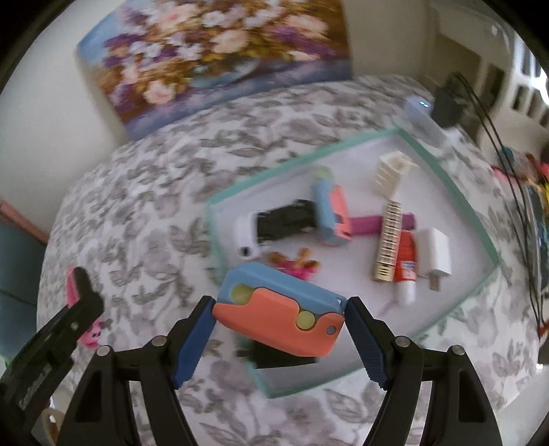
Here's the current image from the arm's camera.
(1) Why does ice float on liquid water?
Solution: Ice floats because it is less dense than liquid water.
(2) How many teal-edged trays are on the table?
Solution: There is one teal-edged tray.
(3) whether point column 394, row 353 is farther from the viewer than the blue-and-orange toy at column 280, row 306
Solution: No.
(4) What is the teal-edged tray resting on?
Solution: A patterned tablecloth
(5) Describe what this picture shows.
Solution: A gripper with black fingers holds a blue and orange oval object above a tray of small items on a table with a patterned cover.
